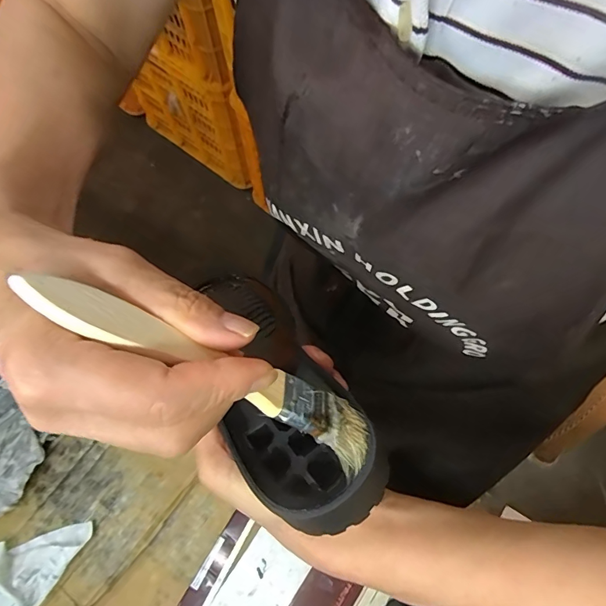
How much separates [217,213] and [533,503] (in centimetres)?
118.1

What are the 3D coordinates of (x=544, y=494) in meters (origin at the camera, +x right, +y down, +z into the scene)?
(0.644, 0.514, 1.106)

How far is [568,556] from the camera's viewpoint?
0.607 feet

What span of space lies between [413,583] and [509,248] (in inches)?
6.49

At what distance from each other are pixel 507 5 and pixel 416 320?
155 millimetres

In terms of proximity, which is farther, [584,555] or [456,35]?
[584,555]

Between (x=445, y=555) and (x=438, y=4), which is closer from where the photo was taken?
(x=438, y=4)

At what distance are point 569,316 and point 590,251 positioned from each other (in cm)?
3.8

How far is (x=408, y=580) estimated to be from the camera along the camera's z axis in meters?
0.203

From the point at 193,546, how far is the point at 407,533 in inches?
8.15

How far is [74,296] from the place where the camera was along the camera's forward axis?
147mm

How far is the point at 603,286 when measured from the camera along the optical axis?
0.569ft

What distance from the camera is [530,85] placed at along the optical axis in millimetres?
154

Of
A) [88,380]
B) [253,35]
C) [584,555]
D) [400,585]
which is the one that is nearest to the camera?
[88,380]

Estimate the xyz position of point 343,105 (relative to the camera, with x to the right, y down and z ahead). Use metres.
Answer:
(0.016, -0.076, 0.180)

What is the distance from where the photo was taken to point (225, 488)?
219mm

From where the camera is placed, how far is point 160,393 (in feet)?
0.462

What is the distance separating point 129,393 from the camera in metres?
0.138

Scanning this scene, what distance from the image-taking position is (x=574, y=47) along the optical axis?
0.141 m

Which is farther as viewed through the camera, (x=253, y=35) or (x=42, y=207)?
(x=253, y=35)

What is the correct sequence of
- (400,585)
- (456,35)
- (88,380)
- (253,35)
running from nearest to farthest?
(88,380) → (456,35) → (400,585) → (253,35)

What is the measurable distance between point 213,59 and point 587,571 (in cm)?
100.2

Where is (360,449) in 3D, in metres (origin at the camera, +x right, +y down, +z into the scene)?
(0.025, 0.065, 0.184)
